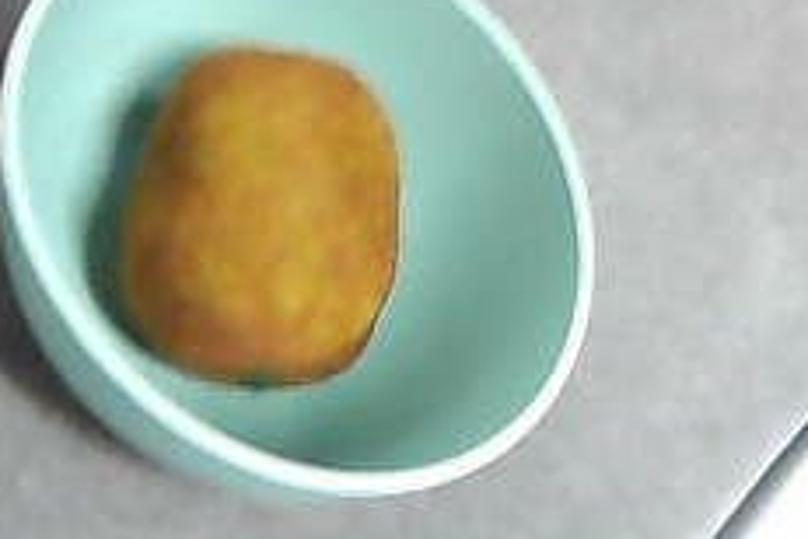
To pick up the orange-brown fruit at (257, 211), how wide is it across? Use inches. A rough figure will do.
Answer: 2 inches
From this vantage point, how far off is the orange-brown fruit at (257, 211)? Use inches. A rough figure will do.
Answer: 12 inches
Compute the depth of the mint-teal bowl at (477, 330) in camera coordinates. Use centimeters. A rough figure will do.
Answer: 33 centimeters
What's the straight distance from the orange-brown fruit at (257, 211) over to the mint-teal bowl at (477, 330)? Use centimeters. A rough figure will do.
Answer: 6 centimeters
